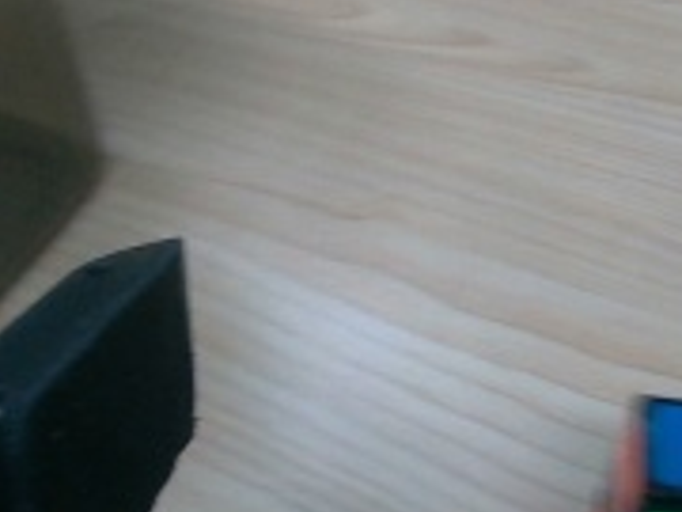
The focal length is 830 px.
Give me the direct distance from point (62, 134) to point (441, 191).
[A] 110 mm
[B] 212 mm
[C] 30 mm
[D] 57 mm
A
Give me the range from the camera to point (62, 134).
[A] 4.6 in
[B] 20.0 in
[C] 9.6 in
C
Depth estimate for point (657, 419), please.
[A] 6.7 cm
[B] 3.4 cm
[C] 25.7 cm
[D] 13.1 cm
D
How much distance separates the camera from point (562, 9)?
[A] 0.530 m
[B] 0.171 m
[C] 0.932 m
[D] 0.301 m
D
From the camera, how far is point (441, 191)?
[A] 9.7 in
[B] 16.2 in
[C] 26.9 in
A
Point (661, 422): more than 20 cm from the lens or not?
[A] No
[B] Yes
A
